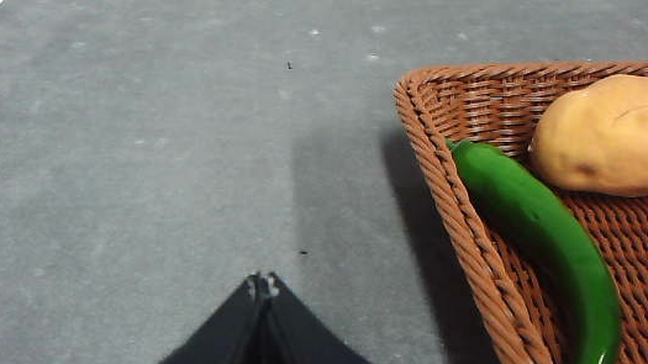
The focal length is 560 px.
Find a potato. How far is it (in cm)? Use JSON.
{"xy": [599, 135], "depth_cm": 28.2}
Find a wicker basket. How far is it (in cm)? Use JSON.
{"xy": [451, 178], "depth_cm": 25.5}
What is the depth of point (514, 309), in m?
0.195
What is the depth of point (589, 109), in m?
0.289
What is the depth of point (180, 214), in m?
0.334
